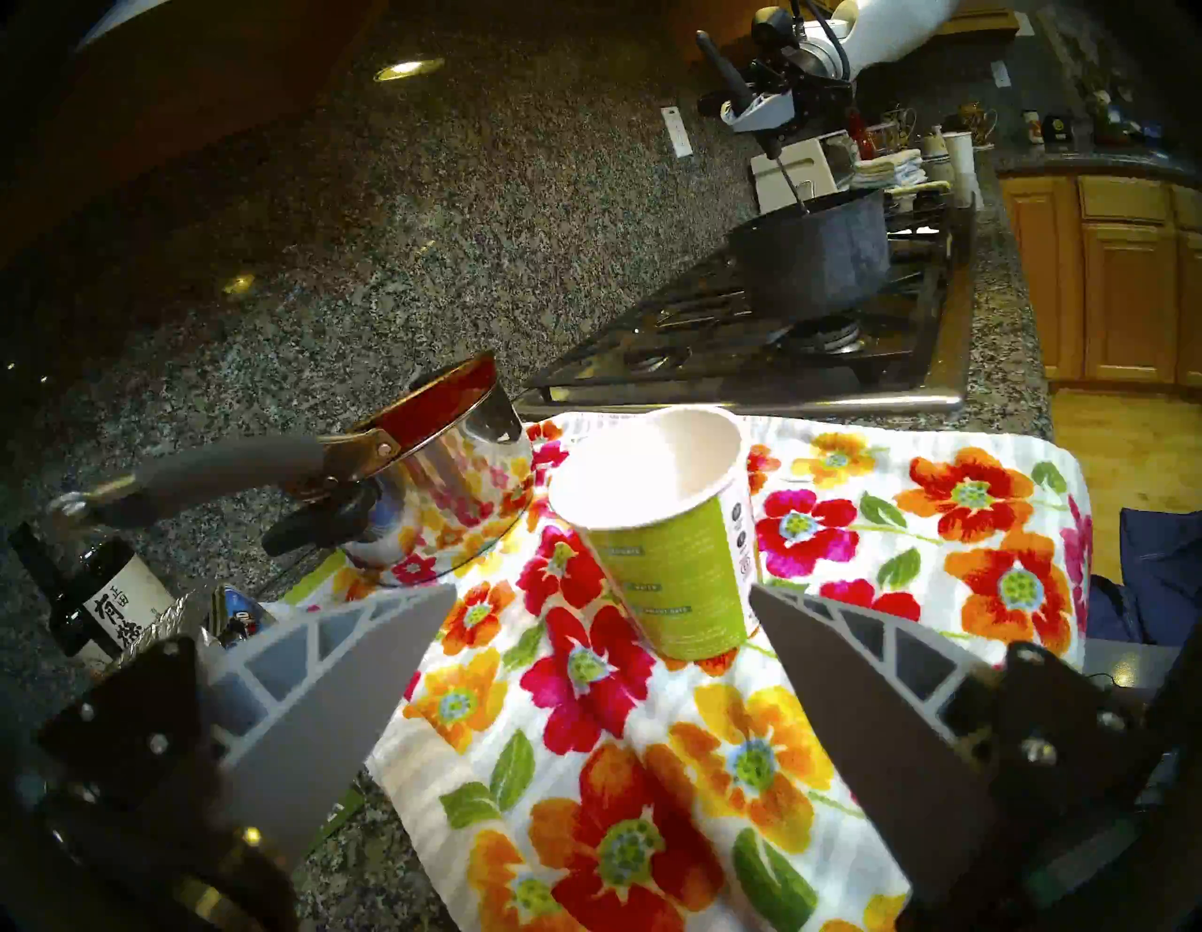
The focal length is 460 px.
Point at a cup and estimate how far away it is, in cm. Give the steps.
Position in the image: (653, 490)
Edges: (645, 415), (663, 654)
Size in pixels = √((663 − 645)² + (654 − 415)²) = 240 px
True size ≈ 11.3 cm
Distance = focal length × true size ÷ size in pixels = 460 × 11.3 ÷ 240 = 21.7 cm
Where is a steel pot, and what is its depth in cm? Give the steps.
Position in the image: (815, 260)
Edges: (743, 280), (887, 236)
Size in pixels = √((887 − 743)² + (280 − 236)²) = 151 px
True size ≈ 13.6 cm
Distance = focal length × true size ÷ size in pixels = 460 × 13.6 ÷ 151 = 41.4 cm
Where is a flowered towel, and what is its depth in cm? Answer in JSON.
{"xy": [574, 778], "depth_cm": 17.9}
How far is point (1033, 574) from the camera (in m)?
0.166
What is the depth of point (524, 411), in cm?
58.3
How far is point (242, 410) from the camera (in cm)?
44.5
